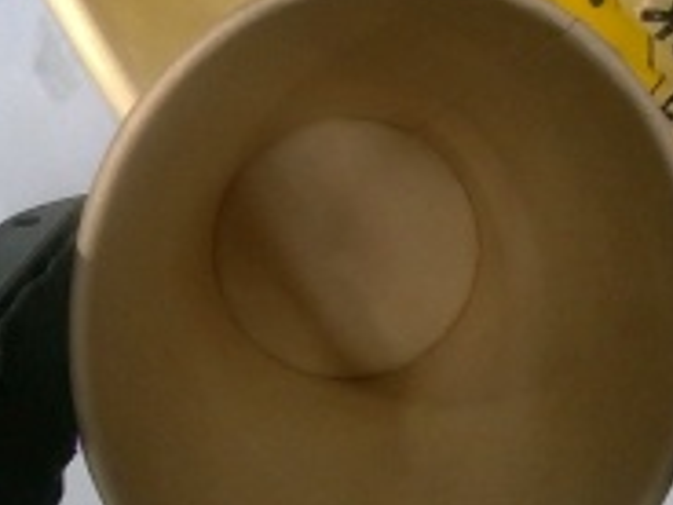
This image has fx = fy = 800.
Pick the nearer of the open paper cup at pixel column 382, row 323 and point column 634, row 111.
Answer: The nearer one is point column 634, row 111.
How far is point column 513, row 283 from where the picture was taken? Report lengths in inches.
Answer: It's 5.5 inches away.
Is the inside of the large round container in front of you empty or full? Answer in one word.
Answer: Empty
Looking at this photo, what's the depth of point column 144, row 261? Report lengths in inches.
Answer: About 3.8 inches from the camera.
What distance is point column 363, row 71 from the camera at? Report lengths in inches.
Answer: It's about 4.4 inches away.
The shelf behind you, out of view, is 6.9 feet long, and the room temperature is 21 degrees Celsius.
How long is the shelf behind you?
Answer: 6.9 feet
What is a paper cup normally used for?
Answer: It is normally used for holding drinks.
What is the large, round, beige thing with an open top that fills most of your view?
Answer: A paper cup
